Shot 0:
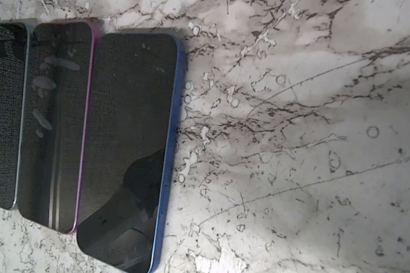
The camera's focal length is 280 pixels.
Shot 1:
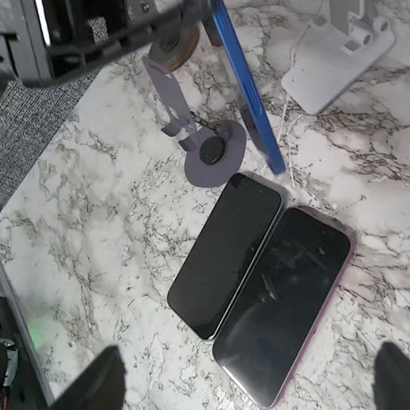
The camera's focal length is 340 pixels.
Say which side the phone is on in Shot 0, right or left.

left

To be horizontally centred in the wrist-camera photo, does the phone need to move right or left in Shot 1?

left

